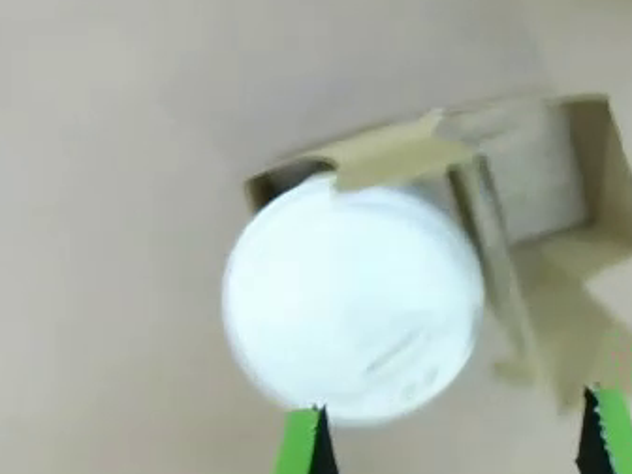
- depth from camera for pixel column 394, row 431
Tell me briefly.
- It's about 42.7 centimeters away.
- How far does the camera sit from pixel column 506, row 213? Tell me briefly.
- 39.8 centimeters from the camera.
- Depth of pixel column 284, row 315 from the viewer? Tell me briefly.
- 22.7 centimeters.
